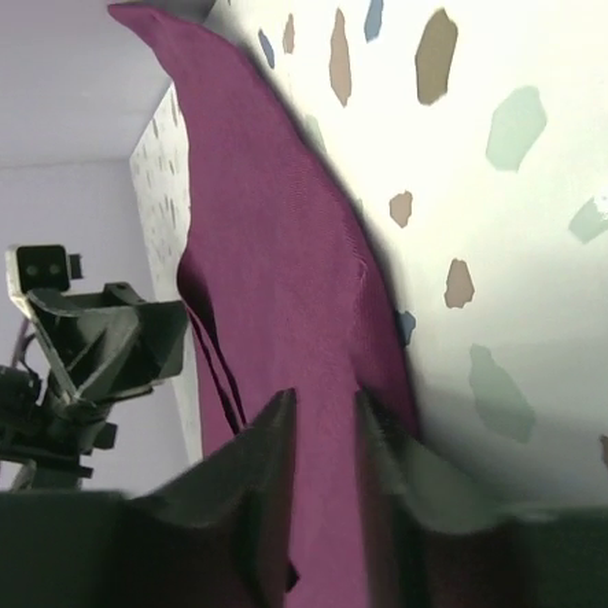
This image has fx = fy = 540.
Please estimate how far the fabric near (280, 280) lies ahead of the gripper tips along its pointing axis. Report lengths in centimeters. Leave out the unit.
5.4
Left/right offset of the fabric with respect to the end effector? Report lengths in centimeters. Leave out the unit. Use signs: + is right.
-1.6
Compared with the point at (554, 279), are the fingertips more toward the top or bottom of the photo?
bottom
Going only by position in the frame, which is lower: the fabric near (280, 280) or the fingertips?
the fingertips
